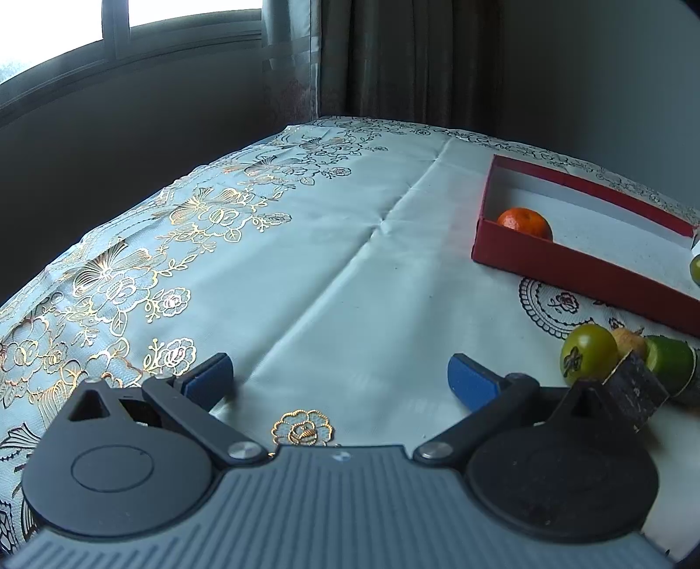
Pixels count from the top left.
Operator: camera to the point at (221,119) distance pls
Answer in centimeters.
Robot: ~70.0cm
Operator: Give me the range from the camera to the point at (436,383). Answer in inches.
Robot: ~5.8in
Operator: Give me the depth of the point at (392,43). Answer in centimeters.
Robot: ~65.4cm
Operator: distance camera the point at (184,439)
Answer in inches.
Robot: ~2.4in
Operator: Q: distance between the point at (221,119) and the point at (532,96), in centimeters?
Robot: ~109.3cm
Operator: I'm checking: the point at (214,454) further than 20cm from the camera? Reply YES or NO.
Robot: NO
